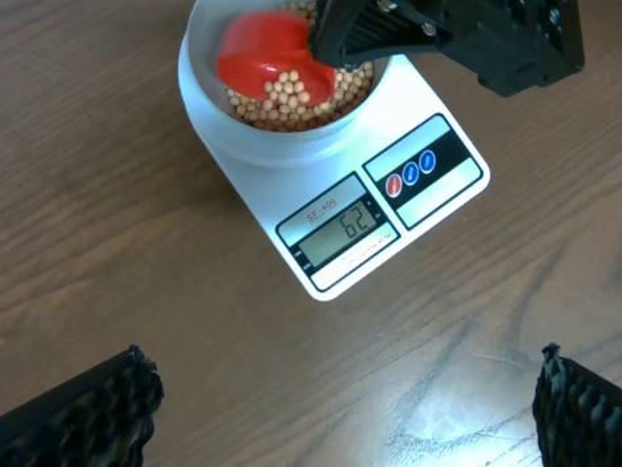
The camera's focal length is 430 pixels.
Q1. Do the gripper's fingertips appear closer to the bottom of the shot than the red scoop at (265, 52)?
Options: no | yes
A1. yes

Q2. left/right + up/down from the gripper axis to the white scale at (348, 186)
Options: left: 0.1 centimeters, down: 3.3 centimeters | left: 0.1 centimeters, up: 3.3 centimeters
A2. left: 0.1 centimeters, down: 3.3 centimeters

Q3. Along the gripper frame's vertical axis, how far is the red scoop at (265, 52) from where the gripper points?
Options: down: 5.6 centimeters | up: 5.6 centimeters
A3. up: 5.6 centimeters

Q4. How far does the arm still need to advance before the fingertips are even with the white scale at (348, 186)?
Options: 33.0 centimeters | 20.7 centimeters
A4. 20.7 centimeters

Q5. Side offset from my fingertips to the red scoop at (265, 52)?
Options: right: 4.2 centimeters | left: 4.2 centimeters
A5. left: 4.2 centimeters

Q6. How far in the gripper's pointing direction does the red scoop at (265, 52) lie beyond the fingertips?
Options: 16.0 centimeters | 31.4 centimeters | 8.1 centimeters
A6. 16.0 centimeters

